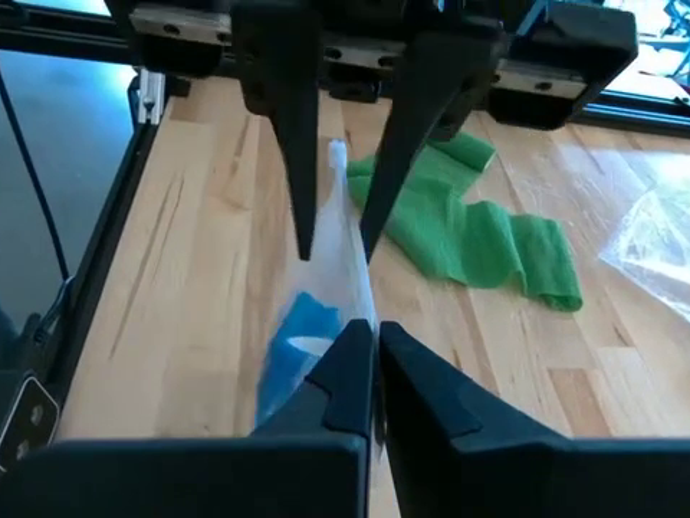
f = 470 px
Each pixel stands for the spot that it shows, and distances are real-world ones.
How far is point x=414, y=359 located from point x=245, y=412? 21.7 centimetres
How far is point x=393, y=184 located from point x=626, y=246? 38.1 centimetres
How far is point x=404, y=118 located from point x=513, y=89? 6.6 centimetres
